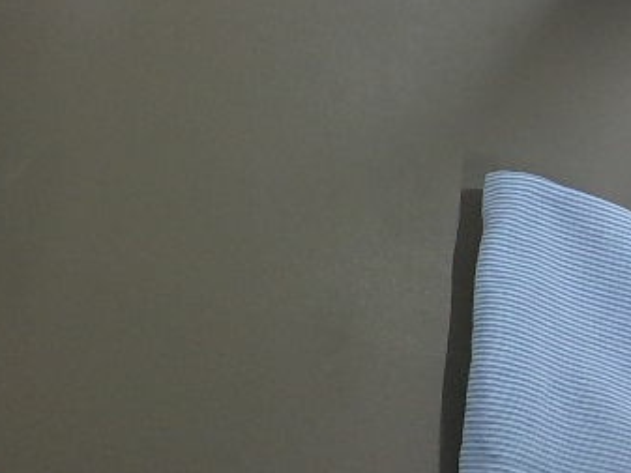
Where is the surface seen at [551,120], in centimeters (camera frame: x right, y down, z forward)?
(12.2, -6.1, 45.6)

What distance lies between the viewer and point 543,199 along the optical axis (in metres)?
0.42

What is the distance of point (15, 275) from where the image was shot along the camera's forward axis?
323mm

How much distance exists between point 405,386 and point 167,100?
15.8 centimetres

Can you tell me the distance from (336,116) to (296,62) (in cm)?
3.2

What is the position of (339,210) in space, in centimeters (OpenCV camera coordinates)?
(1.1, -1.2, 38.7)

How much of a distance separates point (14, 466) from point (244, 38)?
0.21 m

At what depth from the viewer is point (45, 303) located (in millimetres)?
324

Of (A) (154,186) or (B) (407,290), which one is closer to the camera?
(A) (154,186)

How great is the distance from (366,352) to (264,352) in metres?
0.04

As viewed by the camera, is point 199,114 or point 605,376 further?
point 605,376

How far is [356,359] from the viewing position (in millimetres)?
366

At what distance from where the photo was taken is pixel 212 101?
0.38 meters

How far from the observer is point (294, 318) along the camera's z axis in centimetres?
36.1

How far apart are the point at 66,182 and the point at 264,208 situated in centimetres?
8.4

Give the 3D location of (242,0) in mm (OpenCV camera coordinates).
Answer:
(-34, -112, 405)

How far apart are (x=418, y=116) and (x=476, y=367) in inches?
4.82

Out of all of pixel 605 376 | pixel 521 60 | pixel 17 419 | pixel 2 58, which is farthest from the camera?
pixel 521 60

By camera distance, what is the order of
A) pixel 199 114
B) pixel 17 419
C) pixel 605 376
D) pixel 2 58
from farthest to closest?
pixel 605 376 → pixel 199 114 → pixel 2 58 → pixel 17 419

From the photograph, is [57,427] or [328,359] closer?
[57,427]

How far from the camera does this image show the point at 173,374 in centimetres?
33.4

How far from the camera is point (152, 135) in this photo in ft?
1.19

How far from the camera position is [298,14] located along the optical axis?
414mm
